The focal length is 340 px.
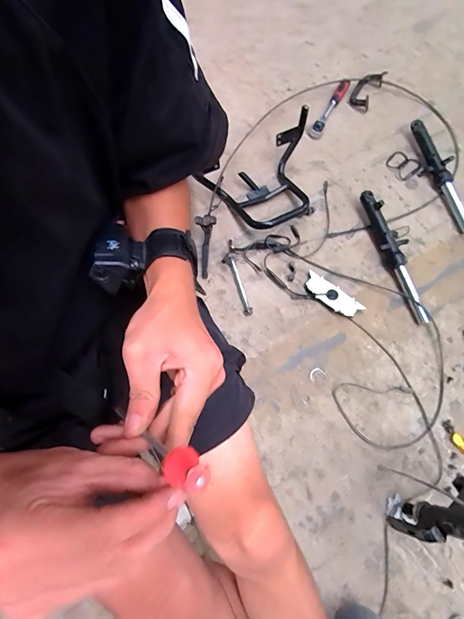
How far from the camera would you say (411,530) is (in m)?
0.58

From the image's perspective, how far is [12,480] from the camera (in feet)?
0.62

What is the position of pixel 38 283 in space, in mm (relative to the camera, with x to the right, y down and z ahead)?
(-161, -22, 283)

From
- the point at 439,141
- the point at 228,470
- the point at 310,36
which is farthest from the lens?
the point at 310,36

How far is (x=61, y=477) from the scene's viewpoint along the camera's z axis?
195 millimetres

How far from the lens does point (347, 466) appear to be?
0.69 metres

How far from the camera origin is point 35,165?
0.24 meters

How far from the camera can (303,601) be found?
1.358ft

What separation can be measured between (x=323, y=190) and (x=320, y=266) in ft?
0.73

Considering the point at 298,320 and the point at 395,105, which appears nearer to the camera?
the point at 298,320

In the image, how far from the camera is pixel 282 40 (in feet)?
3.31

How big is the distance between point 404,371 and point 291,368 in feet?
0.83

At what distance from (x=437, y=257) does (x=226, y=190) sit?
55.7 centimetres

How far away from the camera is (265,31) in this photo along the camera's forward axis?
3.470 ft

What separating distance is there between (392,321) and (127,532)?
0.76m

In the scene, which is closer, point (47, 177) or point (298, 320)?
point (47, 177)

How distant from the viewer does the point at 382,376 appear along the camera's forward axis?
2.465 feet

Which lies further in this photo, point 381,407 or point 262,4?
point 262,4

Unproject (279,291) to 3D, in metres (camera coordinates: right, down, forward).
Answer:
(0.112, -0.042, 0.808)

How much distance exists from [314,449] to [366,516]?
15.0 cm

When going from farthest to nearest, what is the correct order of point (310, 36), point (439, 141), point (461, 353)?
point (310, 36) > point (439, 141) > point (461, 353)

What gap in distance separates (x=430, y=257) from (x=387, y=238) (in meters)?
0.13

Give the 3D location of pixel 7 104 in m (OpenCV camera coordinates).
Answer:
(-0.135, -0.124, 0.205)
